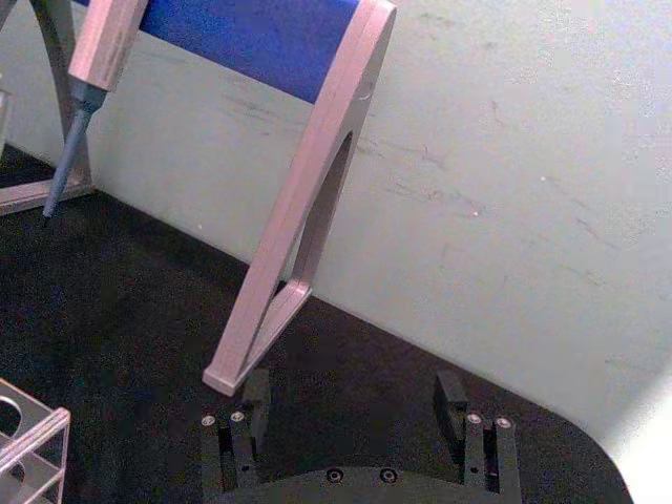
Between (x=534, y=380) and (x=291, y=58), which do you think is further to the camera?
(x=534, y=380)

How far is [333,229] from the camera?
0.422 meters

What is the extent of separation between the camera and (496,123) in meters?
0.350

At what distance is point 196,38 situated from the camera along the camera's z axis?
272mm

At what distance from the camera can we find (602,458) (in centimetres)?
38.3

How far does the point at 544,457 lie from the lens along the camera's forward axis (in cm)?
35.5

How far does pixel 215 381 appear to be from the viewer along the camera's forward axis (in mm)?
293

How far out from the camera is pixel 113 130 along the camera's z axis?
1.493ft

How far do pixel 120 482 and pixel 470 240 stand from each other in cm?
32.6

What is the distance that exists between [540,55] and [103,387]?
40.2 cm

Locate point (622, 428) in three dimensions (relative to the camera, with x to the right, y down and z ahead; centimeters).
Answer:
(28.8, 17.7, 40.9)

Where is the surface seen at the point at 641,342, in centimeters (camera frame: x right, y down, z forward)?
(28.5, 8.4, 38.0)

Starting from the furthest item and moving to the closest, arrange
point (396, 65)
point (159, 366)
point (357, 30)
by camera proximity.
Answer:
1. point (396, 65)
2. point (159, 366)
3. point (357, 30)

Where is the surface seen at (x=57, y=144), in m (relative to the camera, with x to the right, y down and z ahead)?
(-0.330, -0.129, 0.489)

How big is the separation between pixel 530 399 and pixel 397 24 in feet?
1.257

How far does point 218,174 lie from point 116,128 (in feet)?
0.430

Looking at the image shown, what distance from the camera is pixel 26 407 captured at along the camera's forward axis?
6.63 inches

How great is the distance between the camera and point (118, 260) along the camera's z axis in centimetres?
38.1

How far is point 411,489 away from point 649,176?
1.172 feet

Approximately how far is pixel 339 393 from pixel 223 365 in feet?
0.327

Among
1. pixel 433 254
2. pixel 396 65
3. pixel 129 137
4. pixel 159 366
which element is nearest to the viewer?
pixel 159 366

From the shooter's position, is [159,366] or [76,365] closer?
[76,365]

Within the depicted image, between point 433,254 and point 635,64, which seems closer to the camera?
point 635,64
